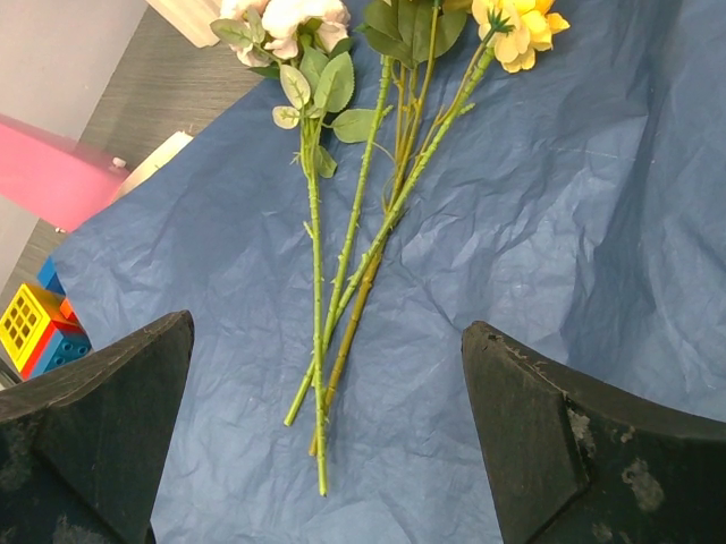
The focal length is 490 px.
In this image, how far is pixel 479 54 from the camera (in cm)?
31.8

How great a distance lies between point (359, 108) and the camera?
405 mm

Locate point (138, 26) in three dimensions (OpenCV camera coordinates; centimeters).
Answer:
(-31.9, -34.9, 67.6)

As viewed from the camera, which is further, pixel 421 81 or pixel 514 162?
pixel 421 81

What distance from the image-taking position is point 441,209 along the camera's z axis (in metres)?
0.330

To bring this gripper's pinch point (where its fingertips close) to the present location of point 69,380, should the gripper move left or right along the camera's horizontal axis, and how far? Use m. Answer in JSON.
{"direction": "left", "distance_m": 0.044}

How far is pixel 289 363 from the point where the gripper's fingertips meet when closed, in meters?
0.217

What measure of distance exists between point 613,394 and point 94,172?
1.747 feet

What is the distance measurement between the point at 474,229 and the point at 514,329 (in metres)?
0.068

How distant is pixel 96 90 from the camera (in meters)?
0.703

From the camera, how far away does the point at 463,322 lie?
29.6 cm

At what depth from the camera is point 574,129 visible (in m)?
0.284

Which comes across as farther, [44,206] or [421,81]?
[44,206]

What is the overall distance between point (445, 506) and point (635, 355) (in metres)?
0.133

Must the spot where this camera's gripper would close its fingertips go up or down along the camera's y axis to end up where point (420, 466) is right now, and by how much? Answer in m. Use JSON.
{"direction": "down", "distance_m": 0.096}

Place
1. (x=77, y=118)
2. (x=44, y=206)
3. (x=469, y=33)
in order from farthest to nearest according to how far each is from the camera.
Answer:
(x=77, y=118) > (x=44, y=206) > (x=469, y=33)

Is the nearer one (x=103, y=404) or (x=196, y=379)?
(x=103, y=404)

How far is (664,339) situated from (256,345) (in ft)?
0.873

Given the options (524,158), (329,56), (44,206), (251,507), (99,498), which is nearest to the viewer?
(99,498)

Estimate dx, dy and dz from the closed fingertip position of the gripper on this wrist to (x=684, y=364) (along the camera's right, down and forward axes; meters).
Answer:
(0.132, 0.017, 0.040)

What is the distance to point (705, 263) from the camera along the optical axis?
18.8cm

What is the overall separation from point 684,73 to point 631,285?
0.302 feet

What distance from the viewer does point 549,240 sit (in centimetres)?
27.2

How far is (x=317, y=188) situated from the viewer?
38.3cm

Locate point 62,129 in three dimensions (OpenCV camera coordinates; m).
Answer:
(-0.448, -0.212, 0.702)

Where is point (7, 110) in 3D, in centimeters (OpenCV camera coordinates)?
(-49.2, -22.4, 64.5)

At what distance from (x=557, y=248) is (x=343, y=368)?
0.508 feet
